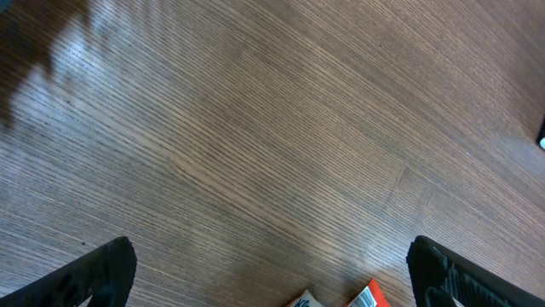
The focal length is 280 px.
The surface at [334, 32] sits 22 cm from the camera.
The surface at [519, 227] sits 28 cm from the camera.
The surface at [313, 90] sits 21 cm from the camera.
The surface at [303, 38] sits 21 cm from the camera.
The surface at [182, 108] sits 18 cm from the camera.
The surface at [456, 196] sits 25 cm from the camera.
